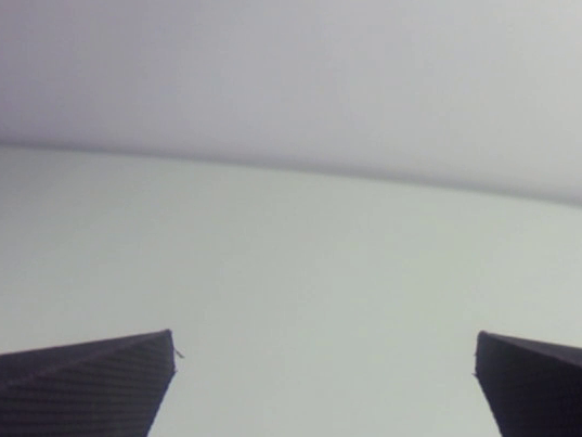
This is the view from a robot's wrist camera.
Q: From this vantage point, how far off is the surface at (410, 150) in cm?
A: 68 cm
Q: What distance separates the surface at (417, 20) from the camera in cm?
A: 57 cm
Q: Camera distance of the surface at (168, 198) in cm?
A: 69 cm
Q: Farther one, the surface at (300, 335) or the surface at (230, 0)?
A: the surface at (230, 0)
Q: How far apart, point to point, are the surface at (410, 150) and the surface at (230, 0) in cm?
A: 33 cm
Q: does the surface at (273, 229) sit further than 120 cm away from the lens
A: no
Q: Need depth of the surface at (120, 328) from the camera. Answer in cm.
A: 48 cm
